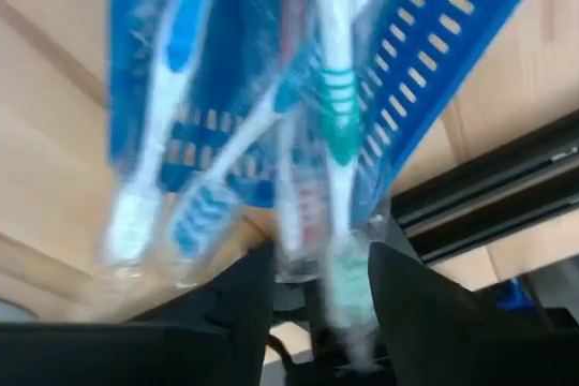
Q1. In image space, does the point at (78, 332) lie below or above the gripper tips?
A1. Below.

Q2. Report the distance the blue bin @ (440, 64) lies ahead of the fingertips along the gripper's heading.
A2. 4.2 cm.

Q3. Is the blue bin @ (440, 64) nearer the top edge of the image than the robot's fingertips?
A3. Yes.

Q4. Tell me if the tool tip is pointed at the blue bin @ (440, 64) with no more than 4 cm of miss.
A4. No.

